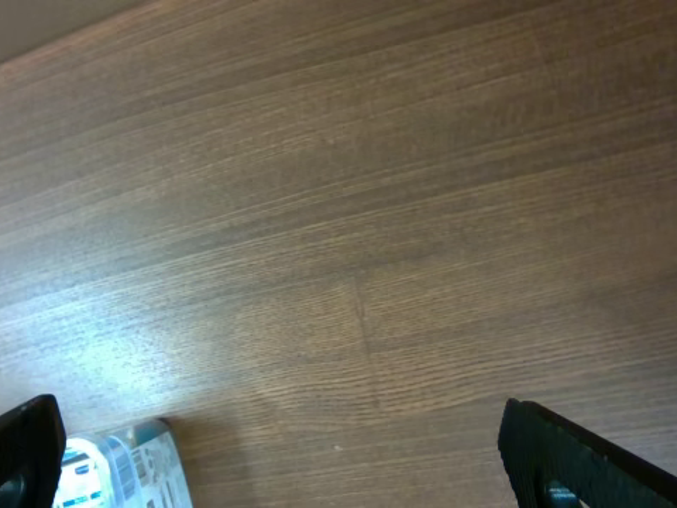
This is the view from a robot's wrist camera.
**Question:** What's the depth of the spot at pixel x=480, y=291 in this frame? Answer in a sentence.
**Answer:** The camera sees the spot at pixel x=480, y=291 at a depth of 12.7 inches.

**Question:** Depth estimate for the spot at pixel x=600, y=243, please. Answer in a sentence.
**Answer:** Along the camera's viewing axis, the spot at pixel x=600, y=243 is 12.5 inches out.

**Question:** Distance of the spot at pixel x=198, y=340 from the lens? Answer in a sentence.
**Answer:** The distance from the camera to the spot at pixel x=198, y=340 is 13.5 inches.

